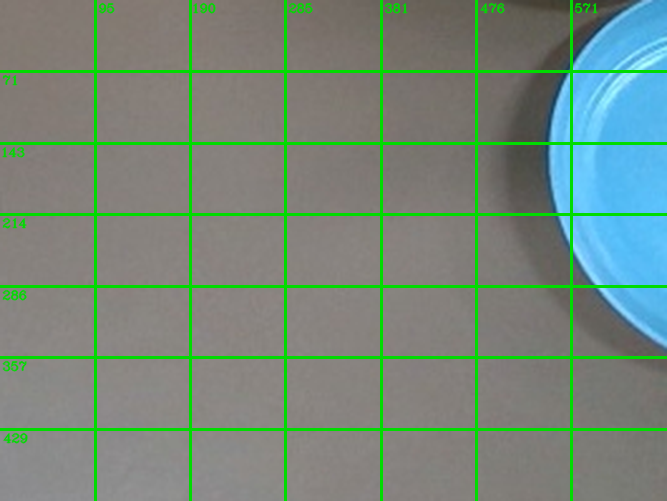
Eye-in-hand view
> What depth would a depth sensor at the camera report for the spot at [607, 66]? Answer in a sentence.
From the lens, the spot at [607, 66] is about 498 mm away.
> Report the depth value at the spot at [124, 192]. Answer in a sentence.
The z-distance from the camera to the spot at [124, 192] is 491 mm.
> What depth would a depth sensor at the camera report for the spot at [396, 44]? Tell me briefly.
The scene depth at the spot at [396, 44] is 512 mm.
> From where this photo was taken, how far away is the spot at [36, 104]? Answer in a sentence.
The camera sees the spot at [36, 104] at a depth of 496 mm.
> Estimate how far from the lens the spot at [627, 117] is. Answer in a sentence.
The distance between the lens and the spot at [627, 117] is 500 mm.
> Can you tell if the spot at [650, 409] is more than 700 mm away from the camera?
No.
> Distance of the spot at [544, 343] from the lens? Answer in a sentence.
Along the camera's viewing axis, the spot at [544, 343] is 488 mm out.
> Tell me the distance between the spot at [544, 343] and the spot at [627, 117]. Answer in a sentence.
The spot at [544, 343] and the spot at [627, 117] are 122 mm apart.
